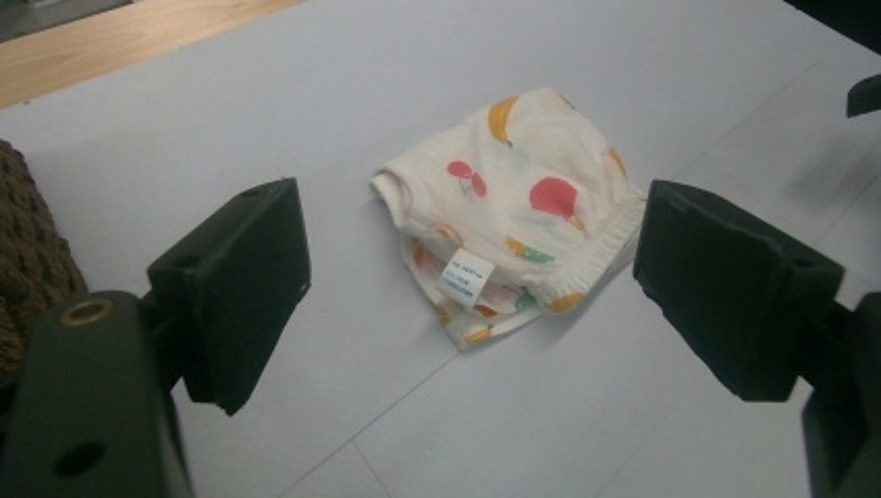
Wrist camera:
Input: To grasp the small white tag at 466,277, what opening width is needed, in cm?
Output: Just about 2.1 cm.
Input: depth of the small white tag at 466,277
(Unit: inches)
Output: Somewhere near 8.5 in.
